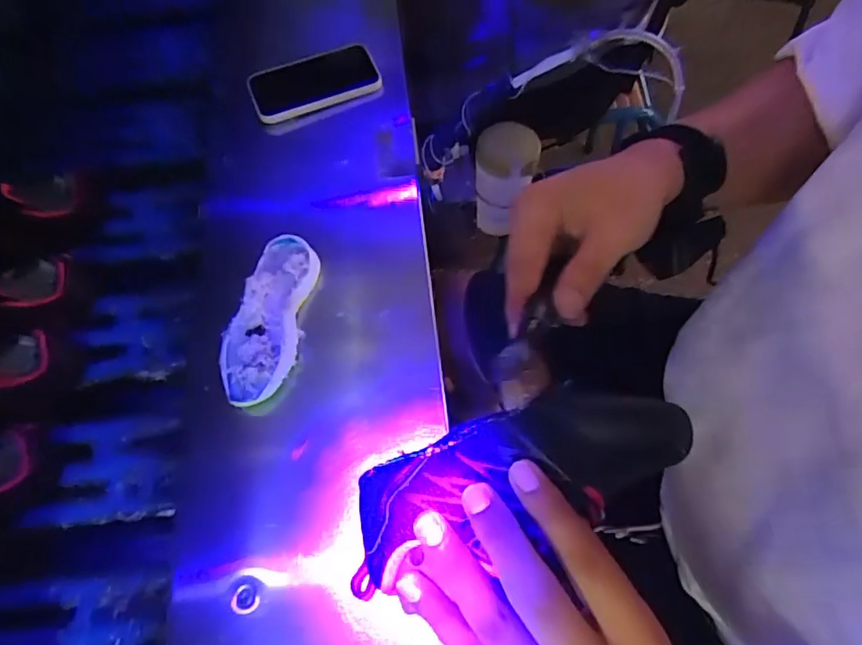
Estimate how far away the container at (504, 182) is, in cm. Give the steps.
Edges: (512, 121), (495, 236)
Real span ≈ 14.6 cm
Span in pixels = √((512 - 495)² + (236 - 121)²) = 116 px
Focal length ≈ 530 px
Distance from the camera = focal length · real span / span in pixels = 530 · 14.6 / 116 = 66.7 cm
